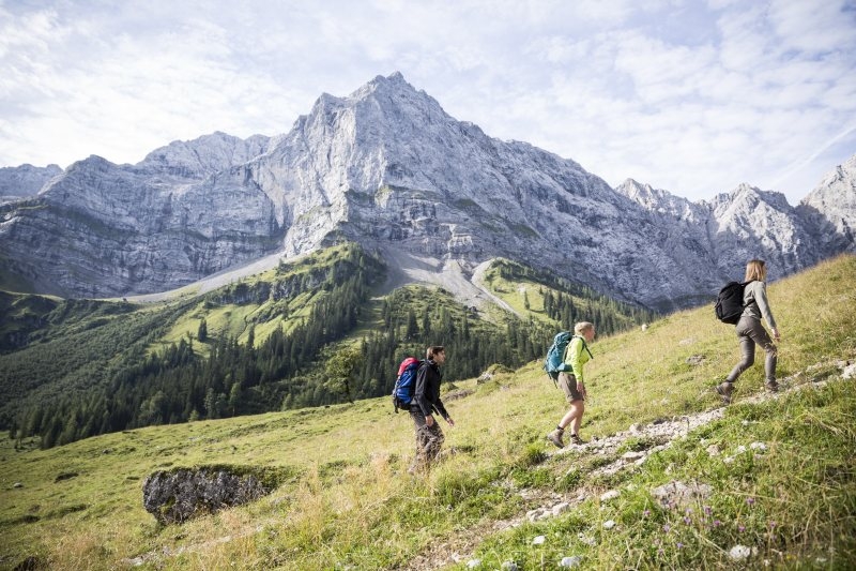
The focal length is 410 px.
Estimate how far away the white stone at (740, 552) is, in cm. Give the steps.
Edges: (727, 552), (757, 551)
Physical span ≈ 31.4 cm
Span in pixels = √((757 - 727)² + (552 - 551)²) = 30 px
Depth = focal length × physical span / span in pixels = 410 × 31.4 / 30 = 429.1 cm
